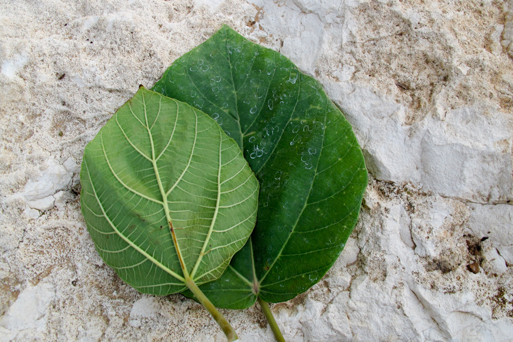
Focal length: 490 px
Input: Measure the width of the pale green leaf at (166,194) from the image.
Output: 10.2 cm.
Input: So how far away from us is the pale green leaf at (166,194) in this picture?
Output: 28.3 cm.
